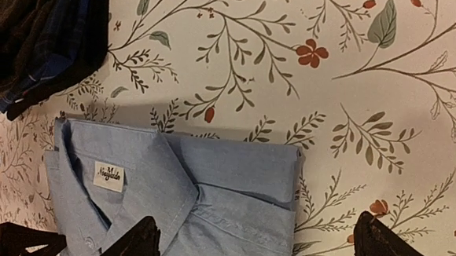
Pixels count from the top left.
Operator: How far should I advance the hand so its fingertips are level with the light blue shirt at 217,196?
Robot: 5.9 centimeters
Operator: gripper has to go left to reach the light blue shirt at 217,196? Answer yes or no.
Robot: yes
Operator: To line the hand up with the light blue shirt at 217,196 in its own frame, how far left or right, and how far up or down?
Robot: left 2.4 centimeters / down 4.4 centimeters
